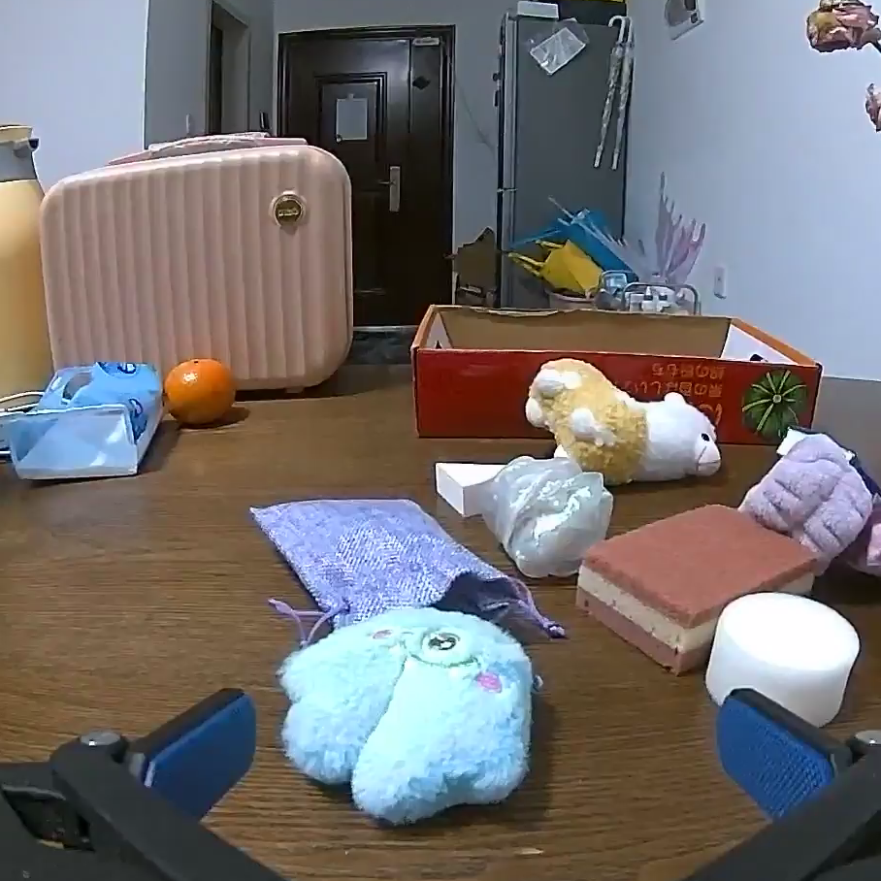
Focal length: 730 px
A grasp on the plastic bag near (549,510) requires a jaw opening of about 6.3 cm.
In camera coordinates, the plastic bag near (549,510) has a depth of 35.2 cm.
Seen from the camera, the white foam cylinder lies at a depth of 25.7 cm.
